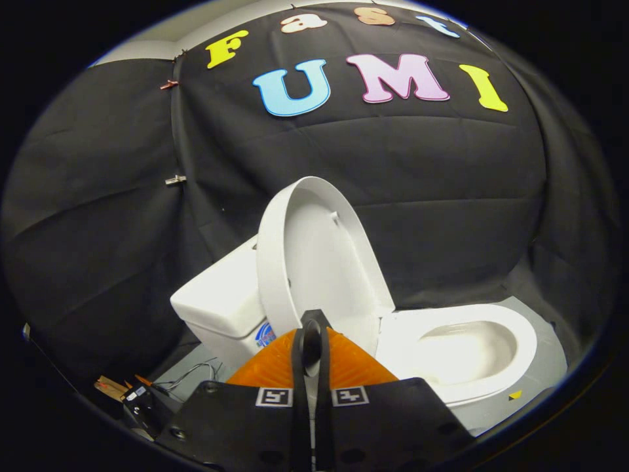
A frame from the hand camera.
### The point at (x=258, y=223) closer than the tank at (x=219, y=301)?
no

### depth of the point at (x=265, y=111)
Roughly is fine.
About 28 inches from the camera.

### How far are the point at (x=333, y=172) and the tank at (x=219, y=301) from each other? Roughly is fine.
They're about 28 inches apart.

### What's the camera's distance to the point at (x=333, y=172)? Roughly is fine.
Around 30 inches.

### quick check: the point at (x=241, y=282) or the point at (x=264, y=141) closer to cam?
Should be the point at (x=241, y=282).

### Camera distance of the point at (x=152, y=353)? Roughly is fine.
Somewhere near 26 inches.

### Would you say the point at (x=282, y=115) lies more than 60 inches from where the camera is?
no

